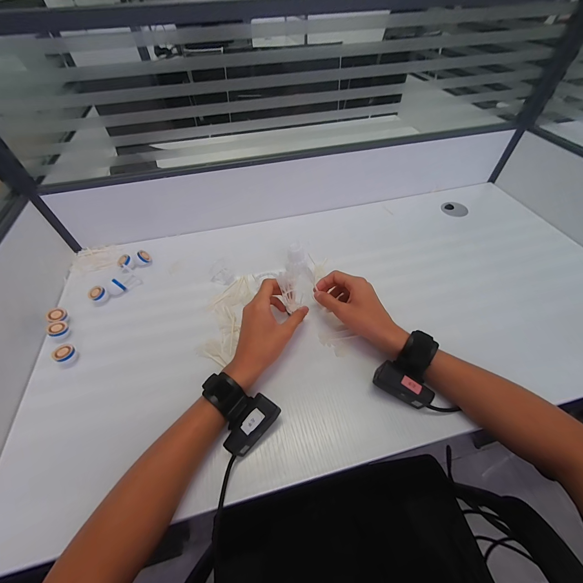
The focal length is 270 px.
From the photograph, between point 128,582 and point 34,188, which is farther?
point 34,188

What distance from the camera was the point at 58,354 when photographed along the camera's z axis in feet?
1.29

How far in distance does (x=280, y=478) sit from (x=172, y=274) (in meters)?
0.40

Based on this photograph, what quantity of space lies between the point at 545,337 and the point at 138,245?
2.855ft

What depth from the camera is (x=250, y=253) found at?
58.9 centimetres

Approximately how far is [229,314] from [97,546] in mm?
292

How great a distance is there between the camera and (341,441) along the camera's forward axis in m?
0.34

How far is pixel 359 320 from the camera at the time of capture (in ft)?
1.23

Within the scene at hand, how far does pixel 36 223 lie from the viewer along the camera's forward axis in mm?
473

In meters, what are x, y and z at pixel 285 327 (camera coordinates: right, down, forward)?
(-0.009, 0.050, 0.383)

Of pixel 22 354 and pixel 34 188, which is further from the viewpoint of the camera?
pixel 34 188

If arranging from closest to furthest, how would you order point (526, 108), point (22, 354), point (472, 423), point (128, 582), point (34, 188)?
point (128, 582)
point (472, 423)
point (22, 354)
point (34, 188)
point (526, 108)

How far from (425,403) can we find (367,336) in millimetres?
107

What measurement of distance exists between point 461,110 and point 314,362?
3.056 feet

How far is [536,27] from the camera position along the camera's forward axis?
58.0 centimetres

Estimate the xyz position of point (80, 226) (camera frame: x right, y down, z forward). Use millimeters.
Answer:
(-428, -132, 549)

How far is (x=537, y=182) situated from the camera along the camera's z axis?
2.020 feet

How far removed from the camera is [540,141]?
58.3 centimetres

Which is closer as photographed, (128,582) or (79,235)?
(128,582)

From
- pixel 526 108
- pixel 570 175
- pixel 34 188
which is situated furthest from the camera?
pixel 526 108

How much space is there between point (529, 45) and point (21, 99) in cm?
106.6

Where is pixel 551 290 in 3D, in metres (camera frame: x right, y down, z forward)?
(0.526, -0.001, 0.549)

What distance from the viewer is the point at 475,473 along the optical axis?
909 millimetres
